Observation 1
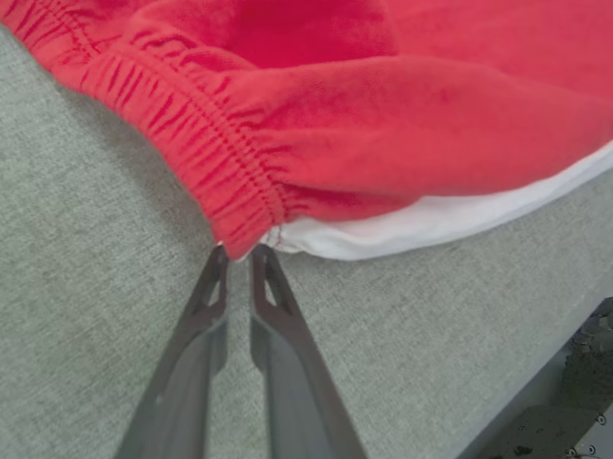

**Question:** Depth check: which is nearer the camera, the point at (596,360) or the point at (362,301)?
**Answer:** The point at (362,301) is in front.

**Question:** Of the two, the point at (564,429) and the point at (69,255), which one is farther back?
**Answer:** It's the point at (564,429).

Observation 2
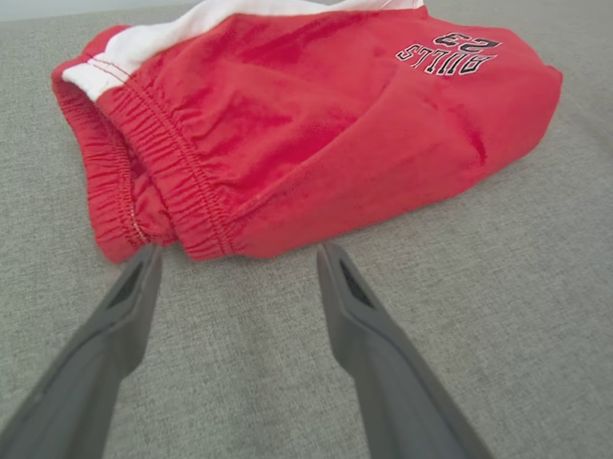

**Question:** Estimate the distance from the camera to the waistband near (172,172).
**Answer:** About 135 millimetres from the camera.

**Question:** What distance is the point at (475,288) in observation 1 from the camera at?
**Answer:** It's roughly 145 millimetres from the lens.

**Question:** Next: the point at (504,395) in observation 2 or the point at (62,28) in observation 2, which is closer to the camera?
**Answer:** The point at (504,395) in observation 2 is closer to the camera.

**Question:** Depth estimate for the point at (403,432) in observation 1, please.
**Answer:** Its depth is about 126 millimetres.

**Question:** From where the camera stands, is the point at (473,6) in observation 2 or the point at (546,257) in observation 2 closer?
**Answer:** Going with the point at (546,257) in observation 2.

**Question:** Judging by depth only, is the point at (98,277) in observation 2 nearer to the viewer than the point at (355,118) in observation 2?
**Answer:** Yes.

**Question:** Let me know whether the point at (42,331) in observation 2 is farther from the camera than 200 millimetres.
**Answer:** No.

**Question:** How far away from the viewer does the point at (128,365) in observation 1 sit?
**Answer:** I'd estimate 96 millimetres.

